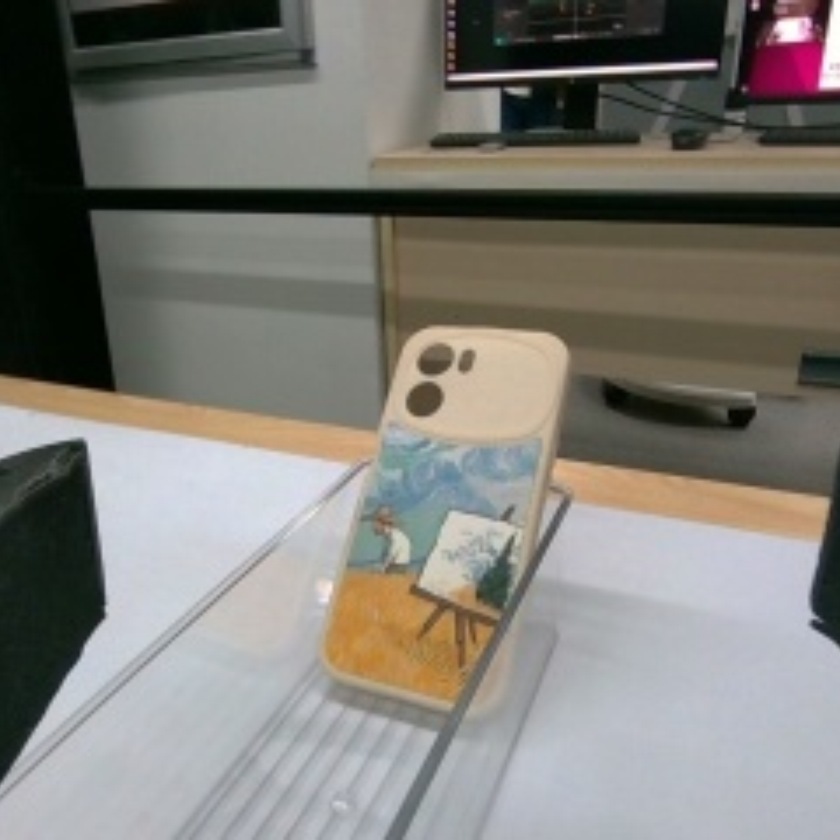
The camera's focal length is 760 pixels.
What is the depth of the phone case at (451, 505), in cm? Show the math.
Physical size ≈ 16.5 cm
Edge pixels: (398, 693), (502, 330)
Size in pixels = √((502 - 398)² + (693 - 330)²) = 378 px
Distance = focal length × physical size / size in pixels = 760 × 16.5 / 378 = 33.2 cm
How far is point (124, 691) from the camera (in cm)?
22.8
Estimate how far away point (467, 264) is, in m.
1.534
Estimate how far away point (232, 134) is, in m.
1.586
